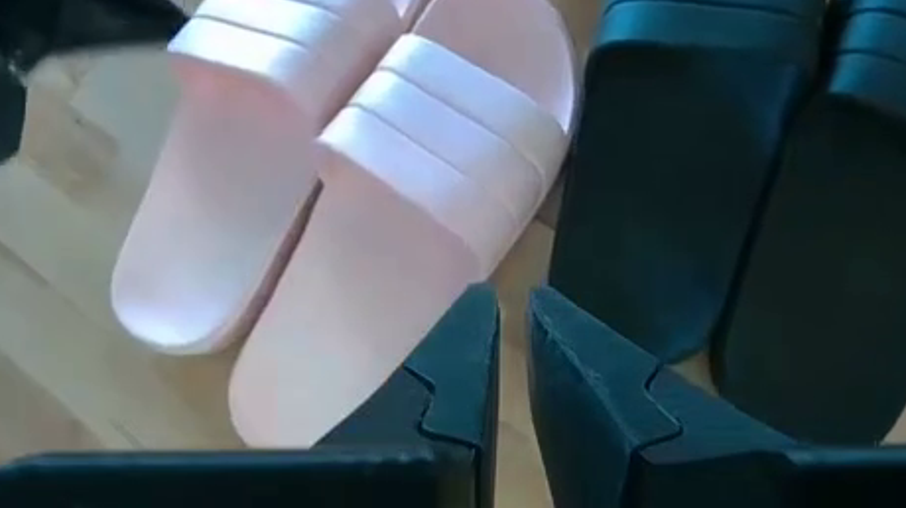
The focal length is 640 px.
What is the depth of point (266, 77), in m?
0.290
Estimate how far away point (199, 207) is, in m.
0.336
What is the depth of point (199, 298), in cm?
32.3
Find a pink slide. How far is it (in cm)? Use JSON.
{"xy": [312, 6], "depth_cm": 30.4}
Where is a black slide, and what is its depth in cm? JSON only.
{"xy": [700, 67], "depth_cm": 25.4}
